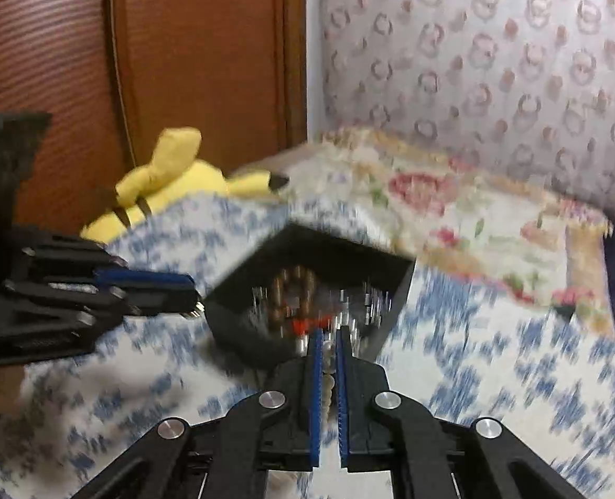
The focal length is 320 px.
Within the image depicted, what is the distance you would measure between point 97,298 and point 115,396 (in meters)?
0.150

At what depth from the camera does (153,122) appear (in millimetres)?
843

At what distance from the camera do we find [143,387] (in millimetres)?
231

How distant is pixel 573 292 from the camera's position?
0.621 metres

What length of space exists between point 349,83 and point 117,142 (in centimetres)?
170.0

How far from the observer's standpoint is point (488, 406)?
0.199 meters

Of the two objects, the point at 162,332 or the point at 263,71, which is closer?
the point at 162,332

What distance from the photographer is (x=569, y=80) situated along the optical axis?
1175mm

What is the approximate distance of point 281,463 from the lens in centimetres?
6.5

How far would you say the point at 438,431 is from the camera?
0.063m

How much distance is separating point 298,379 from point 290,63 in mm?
1431

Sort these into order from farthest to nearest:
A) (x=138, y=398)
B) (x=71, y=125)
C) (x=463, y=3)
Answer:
(x=463, y=3) > (x=71, y=125) > (x=138, y=398)

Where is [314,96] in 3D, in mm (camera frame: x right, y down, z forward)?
(41, -1115, 2171)

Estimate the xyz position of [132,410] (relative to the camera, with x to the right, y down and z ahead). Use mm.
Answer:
(-146, 130, 213)

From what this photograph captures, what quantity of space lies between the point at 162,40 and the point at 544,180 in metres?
2.080

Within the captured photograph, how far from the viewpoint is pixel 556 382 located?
0.200 metres

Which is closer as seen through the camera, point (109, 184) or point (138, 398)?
point (138, 398)

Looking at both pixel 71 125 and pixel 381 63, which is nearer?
pixel 71 125

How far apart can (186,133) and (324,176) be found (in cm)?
54.5

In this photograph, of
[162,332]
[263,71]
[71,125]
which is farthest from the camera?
[263,71]

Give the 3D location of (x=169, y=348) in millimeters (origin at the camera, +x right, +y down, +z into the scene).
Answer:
(-127, 89, 265)

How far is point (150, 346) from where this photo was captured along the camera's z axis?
0.874 ft

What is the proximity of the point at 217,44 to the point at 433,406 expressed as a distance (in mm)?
1155
